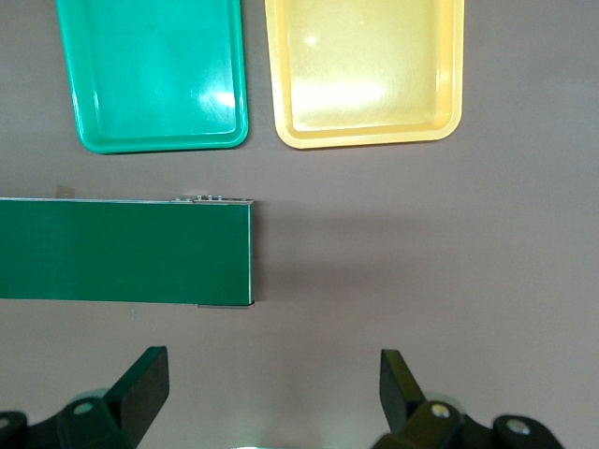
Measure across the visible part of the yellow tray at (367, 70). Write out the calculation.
Physical size ≈ 26.6 cm
Opposite edges: (271, 74), (461, 74)
Size in pixels = 461 - 271 = 190 px
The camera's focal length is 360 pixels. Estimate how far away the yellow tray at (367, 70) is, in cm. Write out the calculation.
Distance = focal length * physical size / size in pixels = 360 * 26.6 / 190 = 50.4 cm
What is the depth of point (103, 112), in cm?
54.5
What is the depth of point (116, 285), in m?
0.53
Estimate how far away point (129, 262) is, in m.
0.52
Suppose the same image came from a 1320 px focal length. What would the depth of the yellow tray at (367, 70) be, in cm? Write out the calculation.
Distance = focal length * physical size / size in pixels = 1320 * 26.6 / 190 = 184.8 cm
